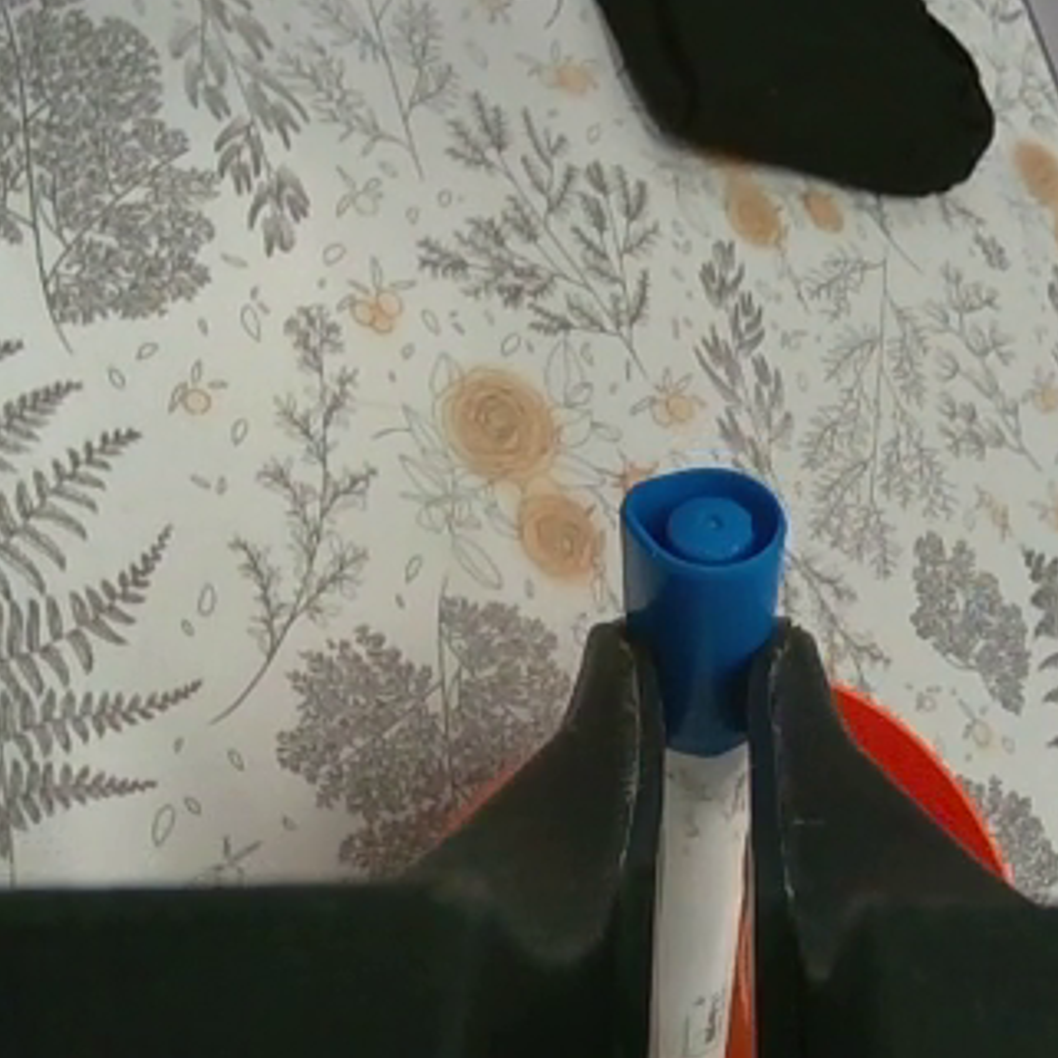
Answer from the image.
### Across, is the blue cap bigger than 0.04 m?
no

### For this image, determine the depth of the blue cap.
about 0.130 m

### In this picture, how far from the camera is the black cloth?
about 0.543 m

